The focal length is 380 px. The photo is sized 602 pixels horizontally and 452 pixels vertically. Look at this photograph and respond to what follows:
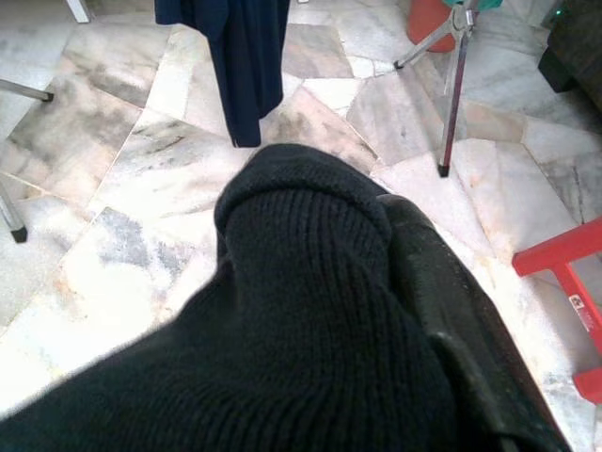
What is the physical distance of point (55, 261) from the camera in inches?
33.69

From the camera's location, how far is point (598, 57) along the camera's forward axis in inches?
40.52

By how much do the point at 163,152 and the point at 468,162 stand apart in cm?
84.2

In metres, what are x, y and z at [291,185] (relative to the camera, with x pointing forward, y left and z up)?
(0.063, 0.002, 0.006)

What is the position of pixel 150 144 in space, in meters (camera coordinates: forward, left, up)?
(1.014, 0.413, 0.204)

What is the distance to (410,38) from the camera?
4.075ft

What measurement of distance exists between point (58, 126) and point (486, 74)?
4.240 feet

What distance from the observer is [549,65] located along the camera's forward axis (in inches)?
46.38

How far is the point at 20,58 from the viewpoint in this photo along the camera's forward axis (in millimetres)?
1117

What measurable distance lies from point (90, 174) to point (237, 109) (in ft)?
1.50

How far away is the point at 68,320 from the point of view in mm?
805

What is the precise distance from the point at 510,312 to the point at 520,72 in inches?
31.60

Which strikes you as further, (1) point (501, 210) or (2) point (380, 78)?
(2) point (380, 78)

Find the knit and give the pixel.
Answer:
(301, 311)

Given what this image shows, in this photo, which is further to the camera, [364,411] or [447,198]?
[447,198]

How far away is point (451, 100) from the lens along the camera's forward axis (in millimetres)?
916

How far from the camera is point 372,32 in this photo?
49.35 inches

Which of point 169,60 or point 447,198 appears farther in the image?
point 169,60
